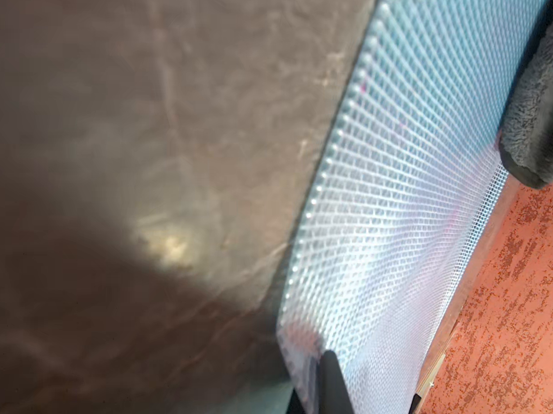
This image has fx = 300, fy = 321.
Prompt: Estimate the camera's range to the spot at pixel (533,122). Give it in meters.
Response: 0.156m.

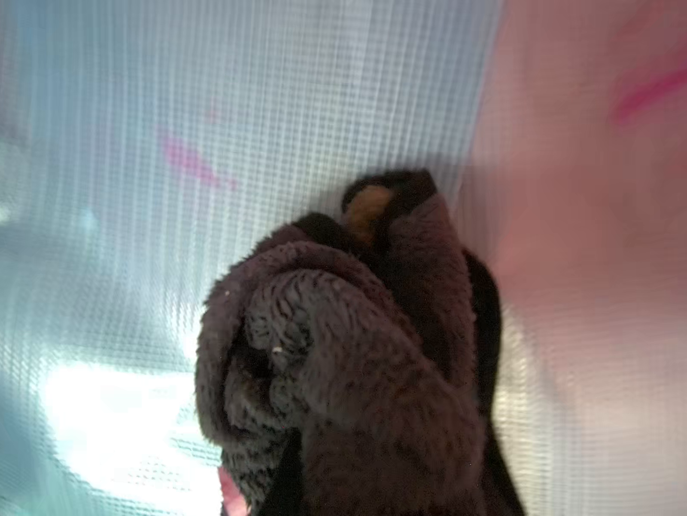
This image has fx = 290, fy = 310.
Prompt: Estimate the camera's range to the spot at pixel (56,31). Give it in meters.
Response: 0.115m.

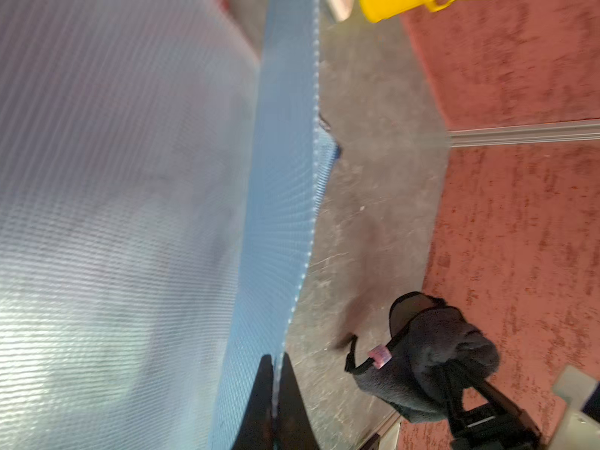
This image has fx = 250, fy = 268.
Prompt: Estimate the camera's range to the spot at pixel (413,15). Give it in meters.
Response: 0.421m.

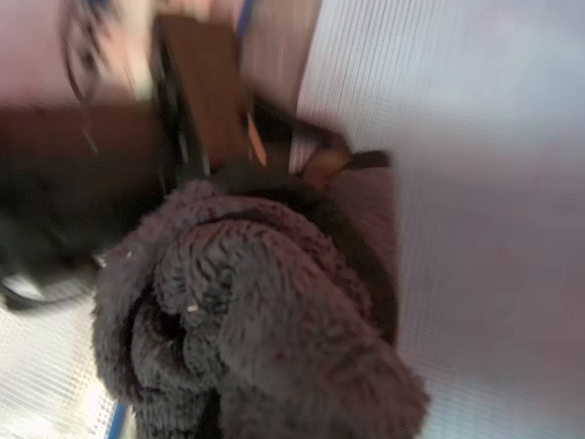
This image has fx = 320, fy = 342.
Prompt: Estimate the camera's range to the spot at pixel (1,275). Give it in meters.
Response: 0.086m.

